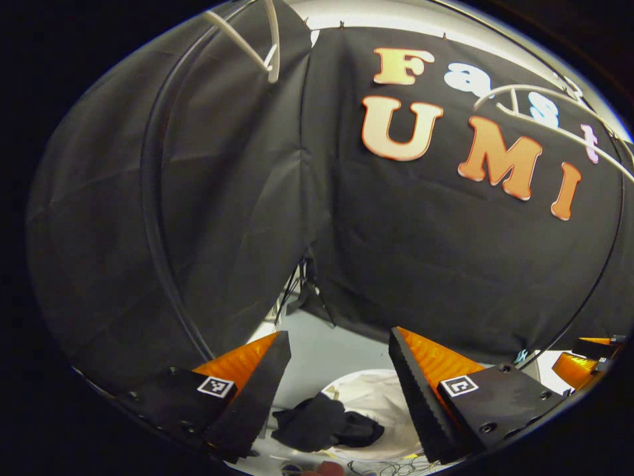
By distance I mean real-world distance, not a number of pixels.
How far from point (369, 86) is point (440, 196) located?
637 millimetres

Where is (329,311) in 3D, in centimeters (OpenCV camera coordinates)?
(6.0, 42.8, 101.9)

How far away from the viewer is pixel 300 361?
78.6cm

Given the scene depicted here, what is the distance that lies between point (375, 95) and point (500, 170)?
25.18 inches

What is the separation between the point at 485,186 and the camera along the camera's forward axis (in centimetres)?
61.2

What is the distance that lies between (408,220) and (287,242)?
565 millimetres

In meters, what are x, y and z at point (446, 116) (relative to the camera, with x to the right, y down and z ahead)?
(0.510, -0.574, 0.600)

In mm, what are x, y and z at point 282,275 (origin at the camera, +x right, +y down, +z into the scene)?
(-169, 203, 993)

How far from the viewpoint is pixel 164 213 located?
495mm

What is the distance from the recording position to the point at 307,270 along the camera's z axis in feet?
3.274

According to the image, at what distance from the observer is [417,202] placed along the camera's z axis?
2.582 feet

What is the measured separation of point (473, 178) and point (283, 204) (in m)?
0.833

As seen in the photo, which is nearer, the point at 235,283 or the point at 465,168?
the point at 465,168

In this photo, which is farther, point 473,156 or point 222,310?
point 222,310

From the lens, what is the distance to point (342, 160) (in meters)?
0.931

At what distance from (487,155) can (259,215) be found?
997mm

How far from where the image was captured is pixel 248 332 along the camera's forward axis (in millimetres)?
921

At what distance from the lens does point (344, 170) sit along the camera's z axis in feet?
3.080

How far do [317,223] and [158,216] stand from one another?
0.732 meters

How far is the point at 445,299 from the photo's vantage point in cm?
80.8
